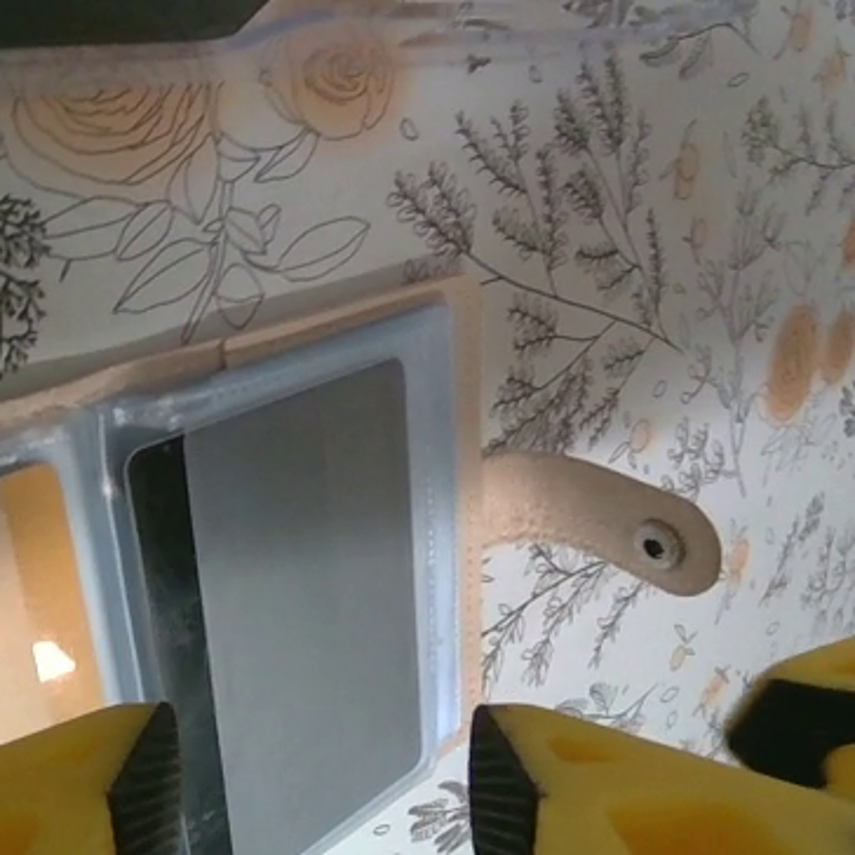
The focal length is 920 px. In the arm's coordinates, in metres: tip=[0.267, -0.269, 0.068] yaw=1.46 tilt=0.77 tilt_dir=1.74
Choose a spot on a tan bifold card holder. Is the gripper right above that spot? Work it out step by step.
Tan bifold card holder: at (240, 527)
Where the gripper would land: (100, 603)
Offset right in the image ≈ 0.025 m
Offset up in the image ≈ 0.004 m
Image right, in the arm's axes = (cos(yaw), sin(yaw)) = (cos(1.46), sin(1.46)) = (0.111, 0.994)
Image up, in the arm's axes = (-sin(yaw), cos(yaw)) = (-0.994, 0.111)
Move = offset right * image right + offset up * image up = 0.025 * (0.111, 0.994) + 0.004 * (-0.994, 0.111) = (-0.001, 0.025) m
New position = tip + move = (0.267, -0.269) + (-0.001, 0.025) = (0.266, -0.244) m
Length of the move = sqrt((-0.001)^2 + 0.025^2) = 0.025 m
Lined up (within 0.02 m)? 0.025 >= 0.02, so no
